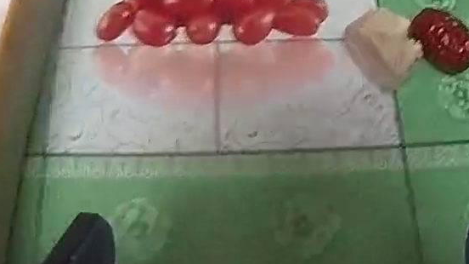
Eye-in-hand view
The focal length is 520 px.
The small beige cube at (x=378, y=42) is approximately 24 millimeters in width.
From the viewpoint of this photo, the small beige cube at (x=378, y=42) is 179 millimeters away.
